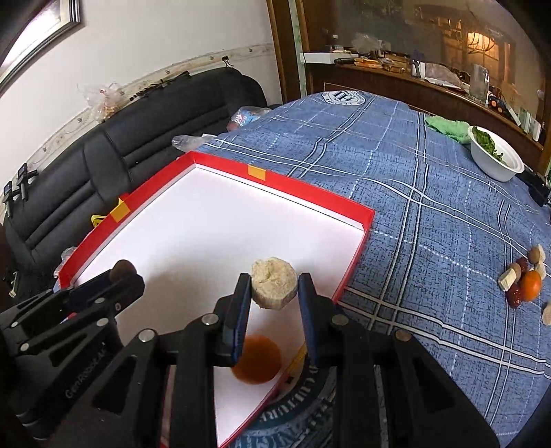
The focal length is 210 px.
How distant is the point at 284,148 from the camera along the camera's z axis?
0.317 meters

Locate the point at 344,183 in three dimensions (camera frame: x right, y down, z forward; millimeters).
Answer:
(84, -51, 236)

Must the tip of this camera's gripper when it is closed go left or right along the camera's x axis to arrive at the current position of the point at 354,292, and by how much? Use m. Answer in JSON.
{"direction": "right", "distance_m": 0.063}

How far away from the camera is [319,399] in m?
0.103

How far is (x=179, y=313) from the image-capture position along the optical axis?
15.1 centimetres

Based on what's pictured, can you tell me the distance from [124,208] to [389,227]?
0.308 metres

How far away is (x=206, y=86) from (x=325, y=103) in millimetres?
796

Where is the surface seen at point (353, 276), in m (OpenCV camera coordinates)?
(0.066, 0.040, 0.162)

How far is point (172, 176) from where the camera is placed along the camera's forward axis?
0.268 meters

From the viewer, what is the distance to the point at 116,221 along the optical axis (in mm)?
218

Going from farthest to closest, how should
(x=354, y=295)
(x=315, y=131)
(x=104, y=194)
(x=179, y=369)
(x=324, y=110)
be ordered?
1. (x=104, y=194)
2. (x=324, y=110)
3. (x=315, y=131)
4. (x=354, y=295)
5. (x=179, y=369)

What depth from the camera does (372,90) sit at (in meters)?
0.671

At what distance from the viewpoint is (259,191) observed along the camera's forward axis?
24.1cm

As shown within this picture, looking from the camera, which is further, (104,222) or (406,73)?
(406,73)

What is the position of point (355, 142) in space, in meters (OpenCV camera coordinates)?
(0.135, -0.138, 0.309)

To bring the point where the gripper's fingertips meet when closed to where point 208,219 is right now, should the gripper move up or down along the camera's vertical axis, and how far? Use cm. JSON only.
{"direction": "up", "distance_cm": 4.5}

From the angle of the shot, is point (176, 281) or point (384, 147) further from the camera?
point (384, 147)

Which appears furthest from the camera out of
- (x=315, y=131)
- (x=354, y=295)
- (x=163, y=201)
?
(x=315, y=131)

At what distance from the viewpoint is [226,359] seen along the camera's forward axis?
61 mm

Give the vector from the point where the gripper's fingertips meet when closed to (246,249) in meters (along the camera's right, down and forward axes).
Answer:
(-0.025, -0.017, 0.059)

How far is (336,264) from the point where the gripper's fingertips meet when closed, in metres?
0.066

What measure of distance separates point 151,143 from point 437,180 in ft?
3.545

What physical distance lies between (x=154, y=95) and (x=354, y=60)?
3.228ft

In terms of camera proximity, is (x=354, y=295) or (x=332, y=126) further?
(x=332, y=126)

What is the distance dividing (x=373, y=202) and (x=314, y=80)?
1.049m

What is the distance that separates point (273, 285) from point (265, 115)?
0.435 meters

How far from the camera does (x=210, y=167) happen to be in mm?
278
